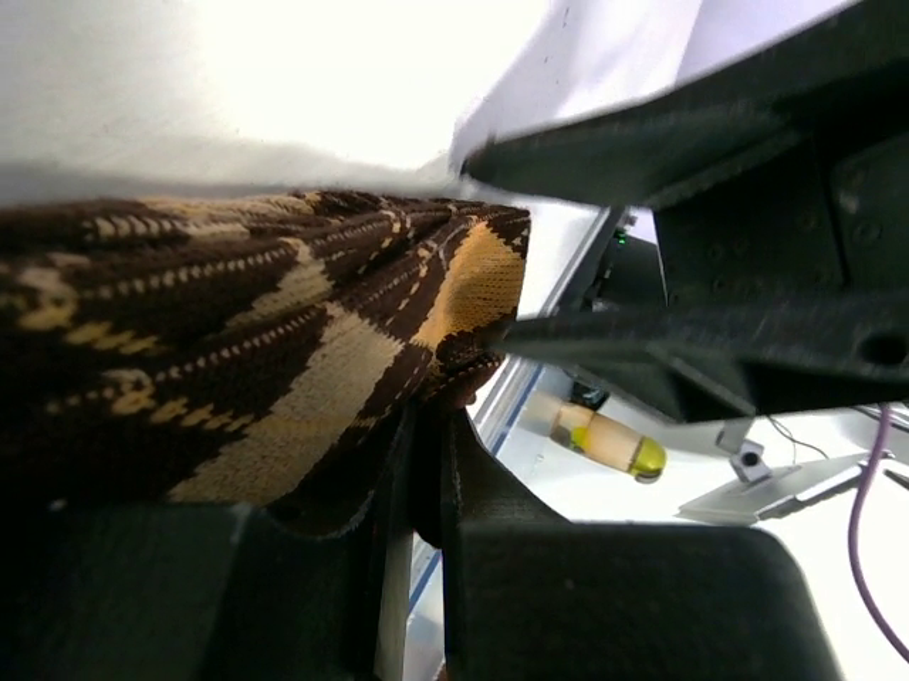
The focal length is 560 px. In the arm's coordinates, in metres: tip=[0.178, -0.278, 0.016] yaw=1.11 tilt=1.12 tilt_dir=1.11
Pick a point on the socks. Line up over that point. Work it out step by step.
Socks: at (256, 341)
Spot straight below the gripper: (389, 392)
Offset right in the image ≈ -0.043 m
Offset up in the image ≈ 0.076 m
Image right, in the arm's axes = (cos(yaw), sin(yaw)) = (cos(1.11), sin(1.11)) = (0.445, 0.896)
Image up, in the arm's axes = (-sin(yaw), cos(yaw)) = (-0.896, 0.445)
Move = offset right · image right + offset up · image up = -0.043 · (0.445, 0.896) + 0.076 · (-0.896, 0.445) = (-0.087, -0.005) m
Goal = tip + move = (0.178, -0.278) + (-0.087, -0.005) = (0.091, -0.283) m
Length of the move = √((-0.087)² + (-0.005)²) = 0.087 m
Lined up before moving (within 0.02 m)? 0.087 ≥ 0.02, so no
